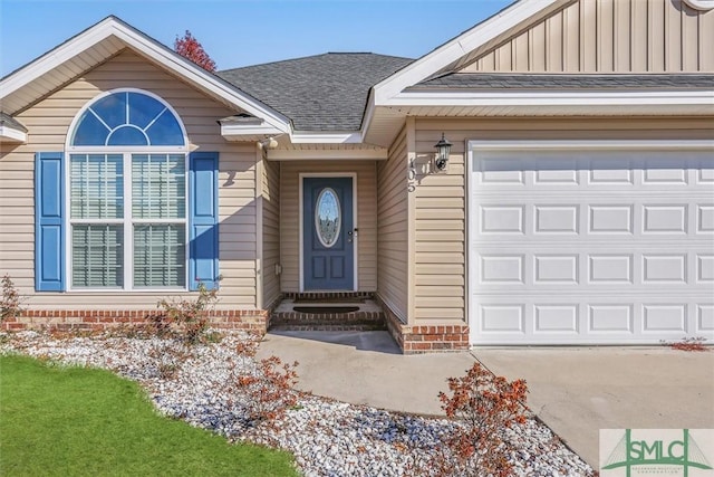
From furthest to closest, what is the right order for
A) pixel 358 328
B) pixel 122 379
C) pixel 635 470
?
pixel 358 328, pixel 122 379, pixel 635 470

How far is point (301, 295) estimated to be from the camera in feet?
26.3

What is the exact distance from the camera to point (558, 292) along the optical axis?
5.12 metres

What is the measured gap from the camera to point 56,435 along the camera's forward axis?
9.82 ft

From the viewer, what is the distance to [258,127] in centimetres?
548

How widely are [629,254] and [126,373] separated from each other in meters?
5.72

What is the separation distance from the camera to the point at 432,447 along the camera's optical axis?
2.80m

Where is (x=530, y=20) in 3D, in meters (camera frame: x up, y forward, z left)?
(2.44, 4.82, -1.94)

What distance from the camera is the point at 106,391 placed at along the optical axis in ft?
12.5

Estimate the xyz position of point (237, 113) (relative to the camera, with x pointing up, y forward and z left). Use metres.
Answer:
(1.69, 5.80, 1.62)

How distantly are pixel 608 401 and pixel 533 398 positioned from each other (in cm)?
59

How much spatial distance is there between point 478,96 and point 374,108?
1118 mm

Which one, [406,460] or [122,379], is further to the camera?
[122,379]

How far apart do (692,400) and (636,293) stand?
1765mm

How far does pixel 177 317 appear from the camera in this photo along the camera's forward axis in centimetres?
550

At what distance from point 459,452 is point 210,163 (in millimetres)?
4853

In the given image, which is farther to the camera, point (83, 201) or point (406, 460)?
point (83, 201)

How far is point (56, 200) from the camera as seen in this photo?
5844mm

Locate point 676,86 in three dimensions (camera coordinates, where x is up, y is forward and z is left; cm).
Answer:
(161, 457, -340)

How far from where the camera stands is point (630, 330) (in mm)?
5141

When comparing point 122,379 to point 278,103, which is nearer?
point 122,379

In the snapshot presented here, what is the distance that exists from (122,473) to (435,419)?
82.9 inches

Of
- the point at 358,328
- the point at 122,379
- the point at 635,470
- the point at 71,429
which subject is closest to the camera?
the point at 635,470
